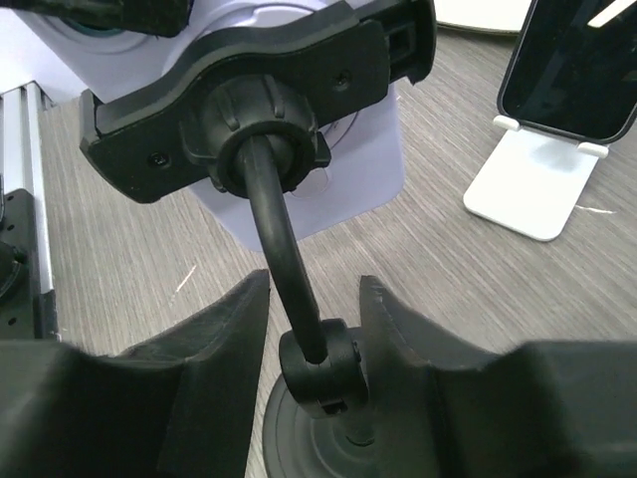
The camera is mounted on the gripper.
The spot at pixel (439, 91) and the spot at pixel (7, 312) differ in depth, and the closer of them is the spot at pixel (7, 312).
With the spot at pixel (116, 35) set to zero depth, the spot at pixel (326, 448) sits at 11.9 cm.
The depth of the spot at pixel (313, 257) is 28.1 cm.
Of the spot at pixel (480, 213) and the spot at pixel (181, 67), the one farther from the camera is the spot at pixel (480, 213).
